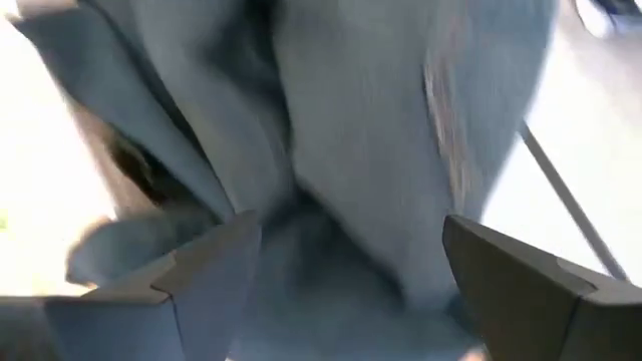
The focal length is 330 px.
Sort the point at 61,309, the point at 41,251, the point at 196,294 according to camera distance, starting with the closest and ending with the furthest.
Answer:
the point at 61,309
the point at 196,294
the point at 41,251

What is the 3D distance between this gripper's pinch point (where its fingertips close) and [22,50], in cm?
50.0

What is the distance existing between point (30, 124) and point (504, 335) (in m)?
0.494

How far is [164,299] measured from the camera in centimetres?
5.6

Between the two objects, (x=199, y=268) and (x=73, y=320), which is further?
(x=199, y=268)

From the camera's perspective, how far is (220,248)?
0.078 m

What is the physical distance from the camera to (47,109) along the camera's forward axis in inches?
15.00

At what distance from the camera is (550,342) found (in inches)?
2.50

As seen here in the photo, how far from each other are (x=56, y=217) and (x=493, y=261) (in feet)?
1.434

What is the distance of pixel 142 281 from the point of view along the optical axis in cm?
6.2

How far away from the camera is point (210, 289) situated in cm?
7.2

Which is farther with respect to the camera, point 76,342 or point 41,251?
point 41,251

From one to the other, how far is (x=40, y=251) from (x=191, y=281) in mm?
401

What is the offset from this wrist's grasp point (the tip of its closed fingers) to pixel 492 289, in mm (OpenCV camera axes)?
(32, 9, -28)

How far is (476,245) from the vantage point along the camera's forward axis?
0.285ft

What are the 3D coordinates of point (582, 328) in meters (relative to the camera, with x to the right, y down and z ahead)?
(0.046, 0.026, 0.056)

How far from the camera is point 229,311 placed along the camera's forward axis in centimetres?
8.4

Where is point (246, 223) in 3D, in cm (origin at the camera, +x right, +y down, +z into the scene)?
(-2.2, 1.2, 9.6)

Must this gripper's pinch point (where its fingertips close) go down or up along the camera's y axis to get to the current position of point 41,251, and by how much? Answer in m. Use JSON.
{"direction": "down", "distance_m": 0.057}

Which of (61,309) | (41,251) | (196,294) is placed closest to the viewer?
(61,309)

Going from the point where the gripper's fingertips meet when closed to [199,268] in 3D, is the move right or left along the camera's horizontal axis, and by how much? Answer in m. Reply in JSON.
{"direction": "left", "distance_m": 0.036}

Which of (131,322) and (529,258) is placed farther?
(529,258)

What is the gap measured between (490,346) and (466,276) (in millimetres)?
18

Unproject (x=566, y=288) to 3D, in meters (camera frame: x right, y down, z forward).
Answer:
(0.046, 0.020, 0.060)

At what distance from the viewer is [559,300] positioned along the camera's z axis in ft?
0.200
